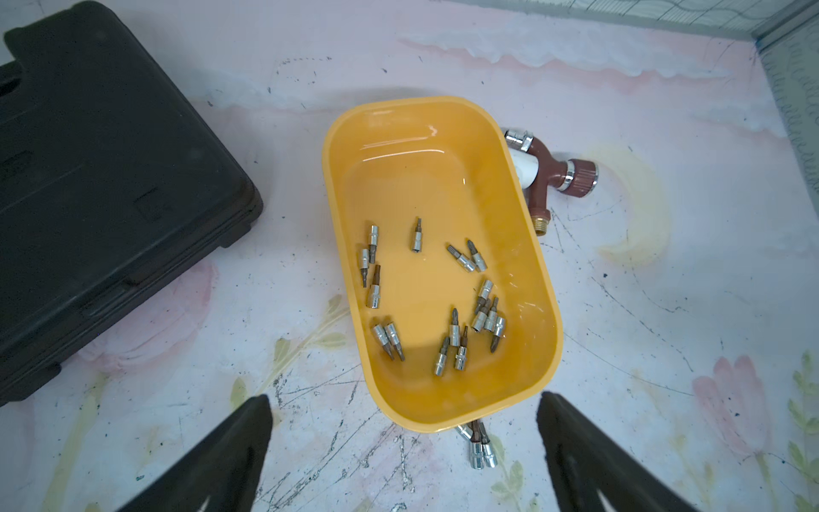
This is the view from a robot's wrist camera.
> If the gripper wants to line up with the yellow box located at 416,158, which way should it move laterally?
Right
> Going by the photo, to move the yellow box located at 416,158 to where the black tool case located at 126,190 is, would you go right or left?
Left
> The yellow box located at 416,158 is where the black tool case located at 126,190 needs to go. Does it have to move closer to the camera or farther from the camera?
Farther
